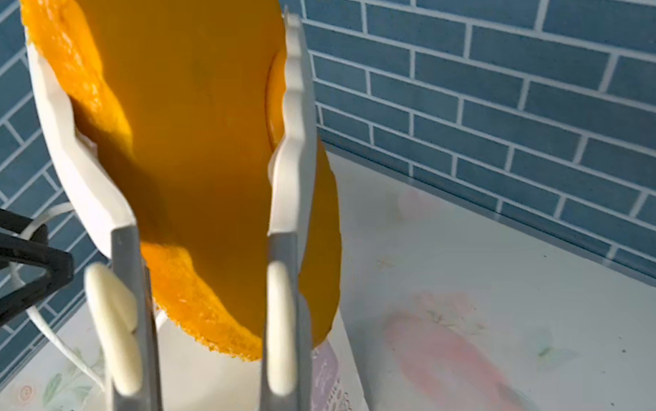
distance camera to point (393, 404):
54.2 cm
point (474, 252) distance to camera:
65.9 cm
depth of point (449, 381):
55.4 cm
